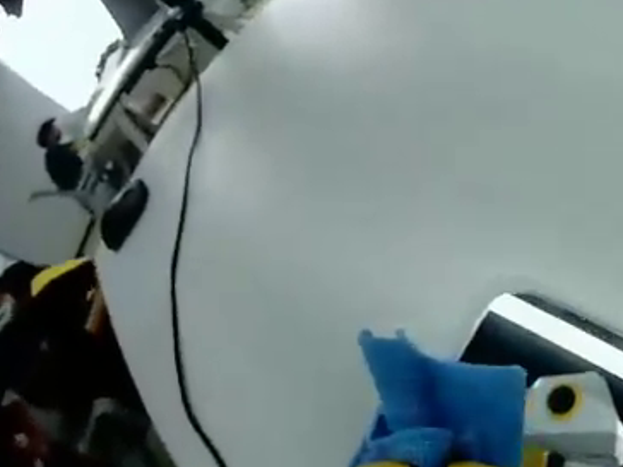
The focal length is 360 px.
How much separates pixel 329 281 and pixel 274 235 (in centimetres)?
5.9

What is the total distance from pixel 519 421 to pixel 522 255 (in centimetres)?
6.8

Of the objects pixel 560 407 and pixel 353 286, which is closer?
pixel 560 407

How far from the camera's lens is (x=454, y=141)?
0.17 m

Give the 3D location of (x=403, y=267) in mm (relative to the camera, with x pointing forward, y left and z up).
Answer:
(160, -41, -15)

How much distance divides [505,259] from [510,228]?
0.57 inches

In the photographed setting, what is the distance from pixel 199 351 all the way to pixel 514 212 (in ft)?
0.69

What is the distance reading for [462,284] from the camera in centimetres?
13.8

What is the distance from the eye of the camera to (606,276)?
10.2 cm

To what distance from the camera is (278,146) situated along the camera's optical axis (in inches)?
10.69

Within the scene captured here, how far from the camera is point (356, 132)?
0.730ft

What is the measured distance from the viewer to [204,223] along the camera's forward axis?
0.29 metres

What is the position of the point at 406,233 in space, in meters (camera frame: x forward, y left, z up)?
(0.167, -0.045, 0.000)

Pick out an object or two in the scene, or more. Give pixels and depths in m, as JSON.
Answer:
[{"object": "cloth", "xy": [421, 392], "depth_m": 0.103}]

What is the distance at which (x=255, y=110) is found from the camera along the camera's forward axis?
33.2cm

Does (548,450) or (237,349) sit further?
(237,349)

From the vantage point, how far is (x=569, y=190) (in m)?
0.13
